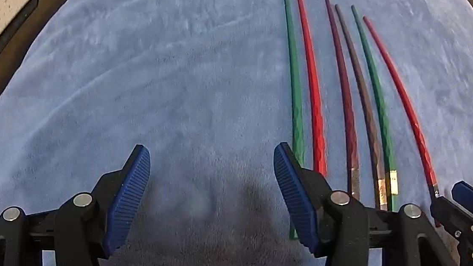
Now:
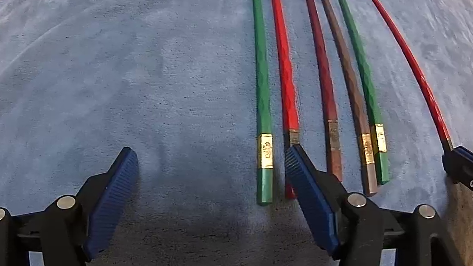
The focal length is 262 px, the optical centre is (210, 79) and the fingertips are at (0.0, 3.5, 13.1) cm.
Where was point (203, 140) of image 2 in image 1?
[248, 186]
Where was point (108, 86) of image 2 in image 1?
[163, 135]
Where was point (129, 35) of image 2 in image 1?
[180, 88]
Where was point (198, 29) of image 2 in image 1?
[242, 84]
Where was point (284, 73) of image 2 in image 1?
[316, 126]
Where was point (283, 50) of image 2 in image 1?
[316, 105]
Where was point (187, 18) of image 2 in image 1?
[232, 72]
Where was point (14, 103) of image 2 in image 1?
[68, 144]
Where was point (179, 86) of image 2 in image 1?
[227, 137]
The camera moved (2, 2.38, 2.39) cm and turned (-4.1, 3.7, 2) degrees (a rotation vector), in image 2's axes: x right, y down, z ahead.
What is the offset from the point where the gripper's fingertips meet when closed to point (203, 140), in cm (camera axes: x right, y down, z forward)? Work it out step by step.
Match in image 1: (248, 186)
Lens distortion: too large to triangulate
Depth ≈ 14.2 cm
Right of the camera = (x - centre x) * depth / focal length = (203 - 210) * 14.2 / 262 = -0.4 cm
Down from the camera = (y - centre y) * depth / focal length = (140 - 79) * 14.2 / 262 = 3.3 cm
Offset = (right, down, depth) - fingertips = (-0.4, 3.3, 14.2) - (0.0, 3.5, 13.1) = (-0.4, -0.2, 1.1) cm
Between the fingers? maybe
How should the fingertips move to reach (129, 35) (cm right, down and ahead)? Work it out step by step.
Match in image 1: (180, 88)
Lens distortion: small
Corrected for the turn = (180, 88) rotated by (4.1, -3.7, -2) degrees = (163, 71)
Parallax in y = 71 - 35 = 36 px
Pixels from centre = 71 - 79 = -8 px
Depth = (focal length * move down - pixels from centre * move ahead) / parallax = (262 * 2.38 - (-8) * 2.39) / 36 = (623.56 - (-19.12)) / 36 = 642.68 / 36 = 17.9 cm
Right of the camera ≈ -5.8 cm
Down from the camera ≈ -3.1 cm
Offset = (right, down, depth) - fingertips = (-5.8, -3.1, 17.9) - (0.0, 3.5, 13.1) = (-5.8, -6.6, 4.8) cm
Between the fingers? no
